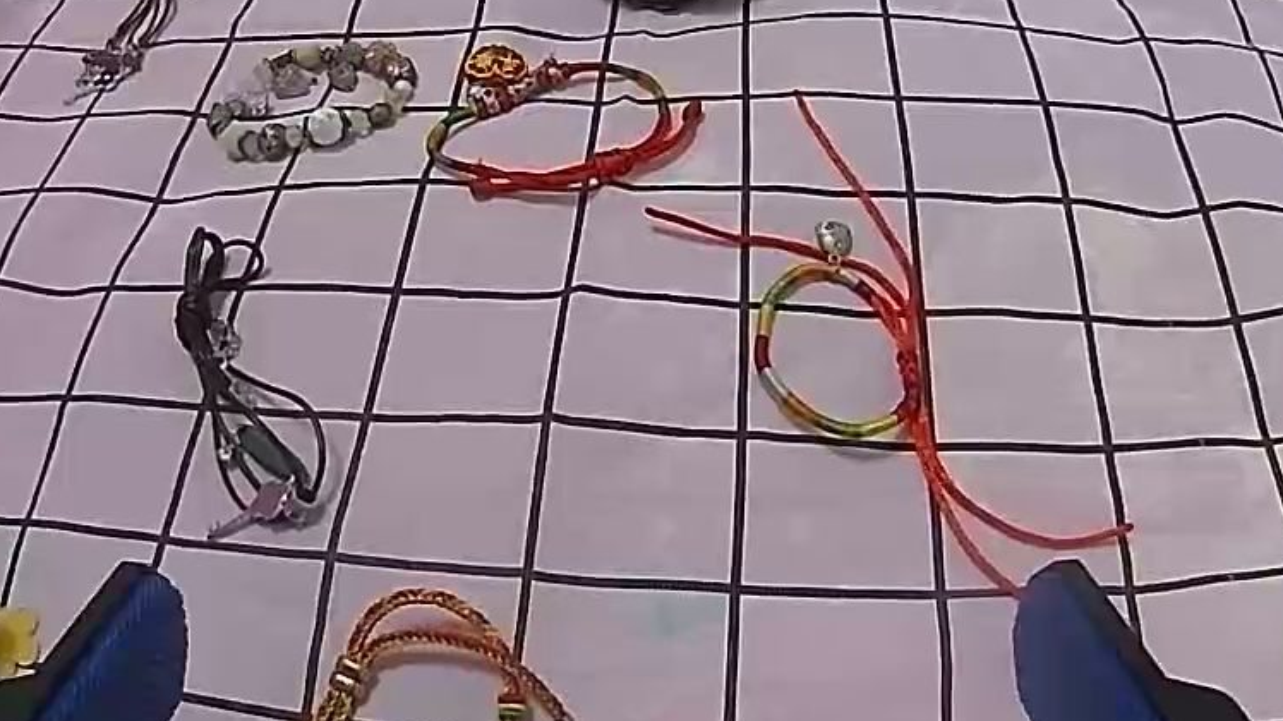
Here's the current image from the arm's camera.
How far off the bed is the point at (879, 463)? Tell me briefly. The point at (879, 463) is 0.0 inches above the bed.
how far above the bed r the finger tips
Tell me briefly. The fingertips are 3.8 inches off the bed.
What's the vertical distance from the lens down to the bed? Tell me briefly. The lens's height over the bed is 8.8 inches.
